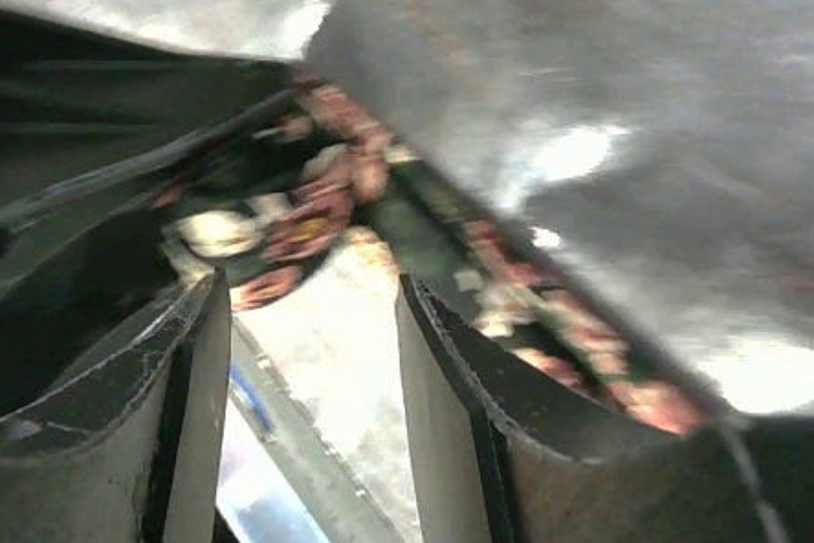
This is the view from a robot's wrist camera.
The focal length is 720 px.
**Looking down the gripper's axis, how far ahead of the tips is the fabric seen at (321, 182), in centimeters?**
3.0

